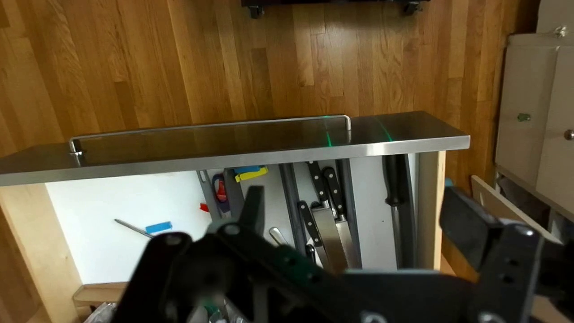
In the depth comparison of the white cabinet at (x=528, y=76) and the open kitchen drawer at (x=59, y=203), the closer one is the open kitchen drawer.
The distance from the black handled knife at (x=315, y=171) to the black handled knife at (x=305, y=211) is 89 millimetres.
